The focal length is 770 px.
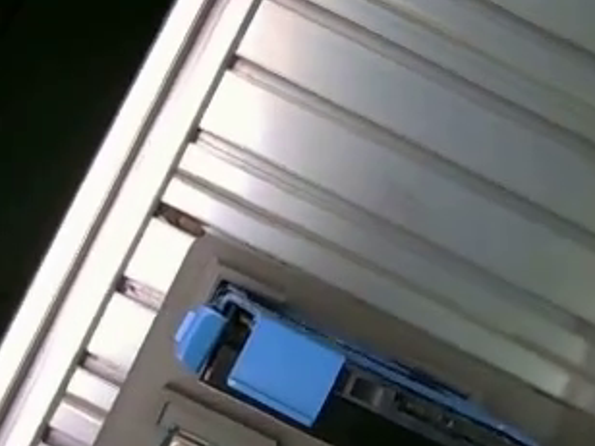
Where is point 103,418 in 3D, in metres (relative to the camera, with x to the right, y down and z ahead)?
(-0.092, 0.092, 0.358)

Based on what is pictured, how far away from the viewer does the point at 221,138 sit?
36.5 cm

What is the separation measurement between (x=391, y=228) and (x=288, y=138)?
6.6 cm

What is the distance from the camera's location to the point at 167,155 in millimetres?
363

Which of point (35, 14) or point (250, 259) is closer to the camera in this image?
point (250, 259)

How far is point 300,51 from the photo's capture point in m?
0.369

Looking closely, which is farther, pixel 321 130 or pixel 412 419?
pixel 321 130

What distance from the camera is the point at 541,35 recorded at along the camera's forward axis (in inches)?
14.94

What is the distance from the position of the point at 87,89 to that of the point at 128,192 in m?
0.869

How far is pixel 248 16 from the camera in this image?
0.368m

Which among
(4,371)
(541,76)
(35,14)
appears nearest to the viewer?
(4,371)

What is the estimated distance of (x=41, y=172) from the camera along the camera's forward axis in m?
1.163

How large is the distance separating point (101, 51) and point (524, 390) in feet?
3.181

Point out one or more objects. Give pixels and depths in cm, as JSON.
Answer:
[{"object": "disk", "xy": [398, 400], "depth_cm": 21.4}, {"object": "grey fixture plate", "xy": [132, 396], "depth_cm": 35.1}]

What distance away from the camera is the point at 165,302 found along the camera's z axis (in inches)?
13.98

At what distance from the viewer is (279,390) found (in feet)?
0.676

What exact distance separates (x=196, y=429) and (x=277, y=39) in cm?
18.7

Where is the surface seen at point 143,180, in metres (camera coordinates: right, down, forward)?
(-0.074, -0.020, 0.362)
